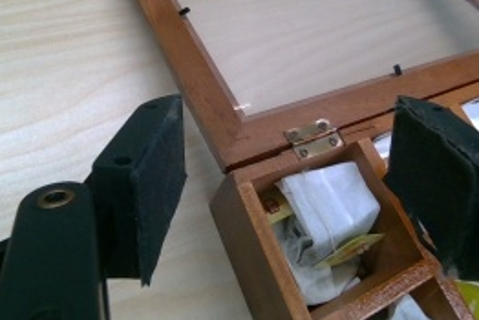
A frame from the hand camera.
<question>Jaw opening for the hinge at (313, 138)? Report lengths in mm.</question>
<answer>14mm.</answer>
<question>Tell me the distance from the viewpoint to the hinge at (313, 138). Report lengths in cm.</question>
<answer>17.7cm.</answer>
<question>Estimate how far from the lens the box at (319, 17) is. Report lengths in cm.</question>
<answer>29.2cm.</answer>
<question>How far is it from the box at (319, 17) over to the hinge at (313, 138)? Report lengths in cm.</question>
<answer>14.1cm.</answer>
